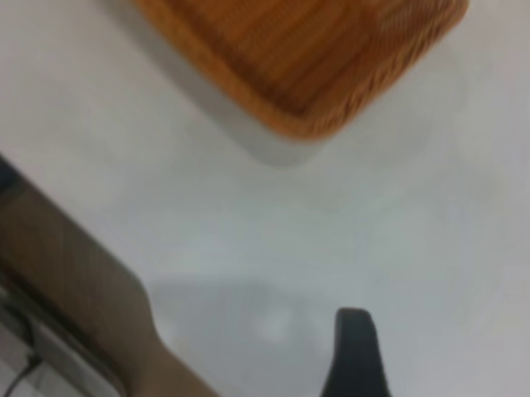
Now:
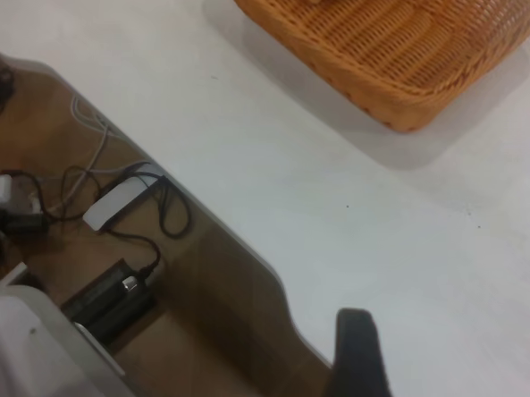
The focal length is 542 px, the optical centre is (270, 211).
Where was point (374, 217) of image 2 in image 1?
[245, 220]
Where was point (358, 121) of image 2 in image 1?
[238, 104]
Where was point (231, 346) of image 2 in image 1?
hidden
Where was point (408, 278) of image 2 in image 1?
[273, 285]
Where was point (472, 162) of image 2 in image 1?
[347, 161]
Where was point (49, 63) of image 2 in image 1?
out of view
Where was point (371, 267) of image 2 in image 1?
[238, 275]
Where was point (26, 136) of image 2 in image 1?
out of view
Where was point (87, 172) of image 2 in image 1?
out of view
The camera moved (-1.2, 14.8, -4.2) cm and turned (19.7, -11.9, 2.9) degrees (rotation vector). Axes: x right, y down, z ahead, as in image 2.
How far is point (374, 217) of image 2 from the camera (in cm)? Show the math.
Match in image 1: (245, 220)
Lens distortion: small
Without the rotation = (245, 220) rotated by (-19.7, 11.9, -2.9) degrees = (367, 416)
Parallax in y = 416 − 217 = 199 px
Pixels from centre = 416 − 211 = 205 px
Depth = (focal length × move down − pixels from centre × move ahead) ÷ parallax = (542 × 14.8 − 205 × (-4.2)) ÷ 199 = (8021.6 − (-861)) ÷ 199 = 8882.6 ÷ 199 = 44.6 cm
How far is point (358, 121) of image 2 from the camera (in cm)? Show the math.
Match in image 1: (238, 104)
Lens distortion: small
Without the rotation = (238, 104) rotated by (-19.7, 11.9, -2.9) degrees = (351, 292)
Parallax in y = 292 − 121 = 171 px
Pixels from centre = 292 − 211 = 81 px
Depth = (focal length × move down − pixels from centre × move ahead) ÷ parallax = (542 × 14.8 − 81 × (-4.2)) ÷ 171 = (8021.6 − (-340.2)) ÷ 171 = 8361.8 ÷ 171 = 48.9 cm
